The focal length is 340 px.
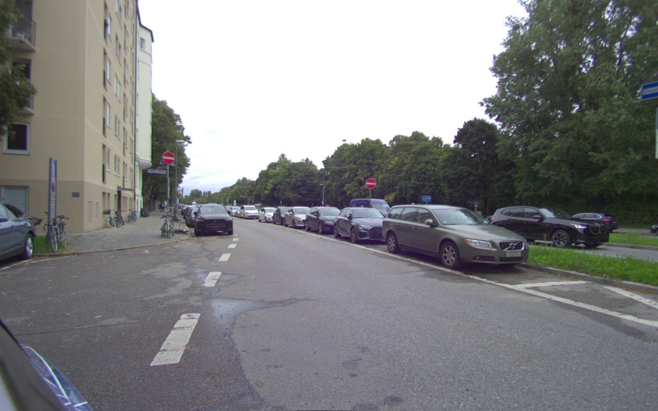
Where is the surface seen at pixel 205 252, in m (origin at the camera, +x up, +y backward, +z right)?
(-1.36, -9.85, -3.41)

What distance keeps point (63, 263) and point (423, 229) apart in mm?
8718

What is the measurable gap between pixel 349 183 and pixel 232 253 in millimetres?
69199

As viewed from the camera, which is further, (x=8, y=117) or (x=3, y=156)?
(x=3, y=156)

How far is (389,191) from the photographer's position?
228ft

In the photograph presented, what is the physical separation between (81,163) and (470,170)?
46.0m

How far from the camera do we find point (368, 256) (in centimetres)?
930

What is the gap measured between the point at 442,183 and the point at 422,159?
7.25 metres

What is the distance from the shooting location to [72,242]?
12206 millimetres

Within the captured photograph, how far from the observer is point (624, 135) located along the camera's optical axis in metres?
30.2

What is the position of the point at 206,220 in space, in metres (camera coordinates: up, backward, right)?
(-0.78, -17.15, -5.91)

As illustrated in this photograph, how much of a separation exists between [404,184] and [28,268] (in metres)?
59.4

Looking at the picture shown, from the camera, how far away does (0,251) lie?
8026mm

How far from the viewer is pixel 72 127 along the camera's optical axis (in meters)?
16.0

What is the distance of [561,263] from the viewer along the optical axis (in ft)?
24.4

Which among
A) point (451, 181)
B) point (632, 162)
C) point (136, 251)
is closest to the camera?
point (136, 251)

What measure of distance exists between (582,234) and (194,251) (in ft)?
47.2

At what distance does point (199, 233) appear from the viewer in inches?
694

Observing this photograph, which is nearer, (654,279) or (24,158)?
(654,279)

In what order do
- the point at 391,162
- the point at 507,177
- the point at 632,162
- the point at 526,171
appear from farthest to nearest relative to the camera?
the point at 391,162, the point at 507,177, the point at 526,171, the point at 632,162

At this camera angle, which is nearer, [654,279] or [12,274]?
[654,279]

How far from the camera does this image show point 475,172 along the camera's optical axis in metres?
48.3

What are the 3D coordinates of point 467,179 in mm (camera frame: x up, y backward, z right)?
(3475, -49166, 20723)
